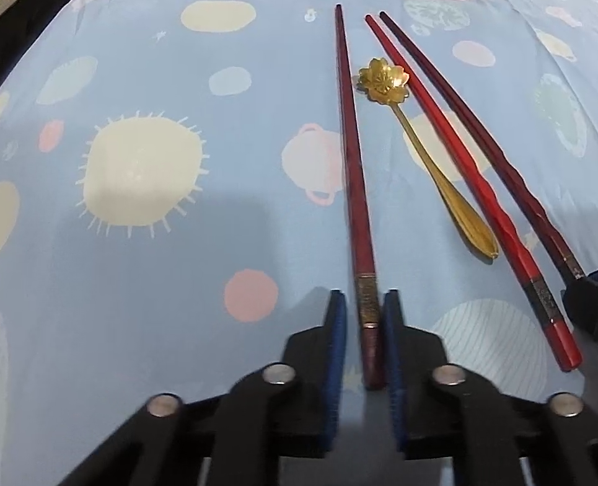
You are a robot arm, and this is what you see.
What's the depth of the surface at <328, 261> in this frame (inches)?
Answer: 5.5 in
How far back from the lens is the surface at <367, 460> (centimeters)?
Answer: 10.5 cm
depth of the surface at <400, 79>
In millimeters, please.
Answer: 175 mm
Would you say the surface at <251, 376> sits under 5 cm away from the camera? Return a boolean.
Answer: false
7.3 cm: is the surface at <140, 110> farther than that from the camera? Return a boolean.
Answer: true
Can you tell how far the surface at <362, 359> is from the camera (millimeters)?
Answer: 121 mm
